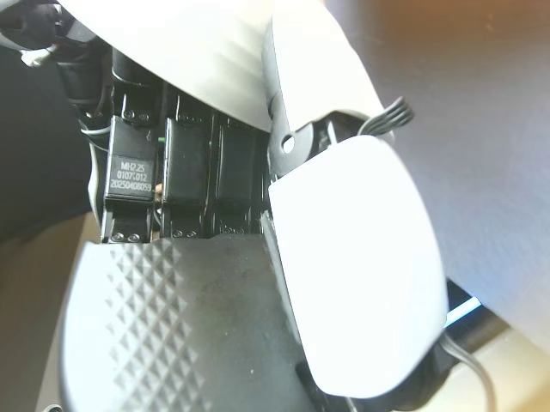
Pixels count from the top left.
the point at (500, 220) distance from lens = 0.261 meters
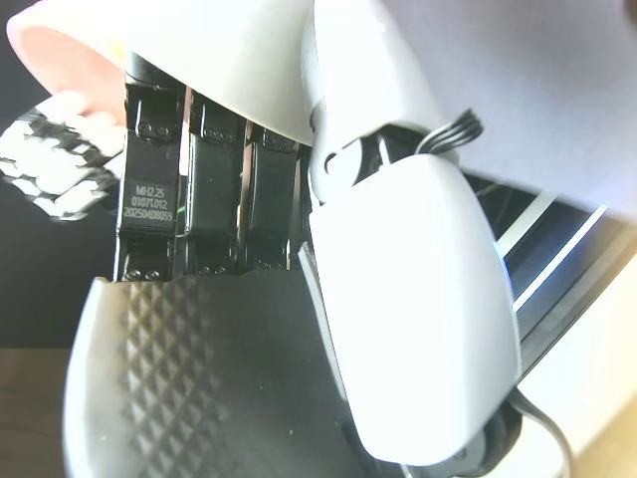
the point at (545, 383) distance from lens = 0.427 meters
